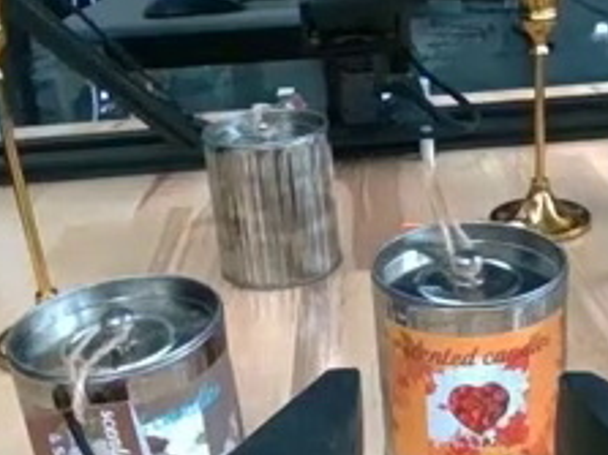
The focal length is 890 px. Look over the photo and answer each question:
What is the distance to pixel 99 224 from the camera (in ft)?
2.263

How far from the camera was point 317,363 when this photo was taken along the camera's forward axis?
46.0 centimetres

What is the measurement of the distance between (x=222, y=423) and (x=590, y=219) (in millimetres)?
347

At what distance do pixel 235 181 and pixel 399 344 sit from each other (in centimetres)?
22.9

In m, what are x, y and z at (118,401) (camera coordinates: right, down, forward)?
(-0.059, 0.057, 0.291)

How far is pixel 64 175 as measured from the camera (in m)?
0.806

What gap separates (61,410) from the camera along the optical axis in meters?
0.290

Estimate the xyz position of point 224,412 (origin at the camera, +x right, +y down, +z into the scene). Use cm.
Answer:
(-2.8, 6.7, 32.2)

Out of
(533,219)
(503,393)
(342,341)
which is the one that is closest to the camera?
(503,393)

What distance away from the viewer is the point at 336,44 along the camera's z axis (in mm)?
718

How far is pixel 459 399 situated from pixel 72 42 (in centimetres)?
54.8

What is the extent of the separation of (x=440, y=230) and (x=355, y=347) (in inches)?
4.90

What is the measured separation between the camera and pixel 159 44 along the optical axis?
108.8cm

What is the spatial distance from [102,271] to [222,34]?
1.762 feet

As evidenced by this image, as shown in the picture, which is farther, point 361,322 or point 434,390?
point 361,322

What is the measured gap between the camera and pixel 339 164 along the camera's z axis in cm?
75.5

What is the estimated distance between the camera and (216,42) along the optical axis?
1077 millimetres

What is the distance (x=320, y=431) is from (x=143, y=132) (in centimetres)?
77.2

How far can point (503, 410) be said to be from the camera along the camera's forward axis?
12.73 inches

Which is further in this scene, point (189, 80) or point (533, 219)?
point (189, 80)

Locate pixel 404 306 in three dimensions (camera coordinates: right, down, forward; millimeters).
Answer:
(37, 29, 319)

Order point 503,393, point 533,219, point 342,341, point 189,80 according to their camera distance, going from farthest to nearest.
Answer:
1. point 189,80
2. point 533,219
3. point 342,341
4. point 503,393

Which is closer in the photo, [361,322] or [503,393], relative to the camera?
[503,393]
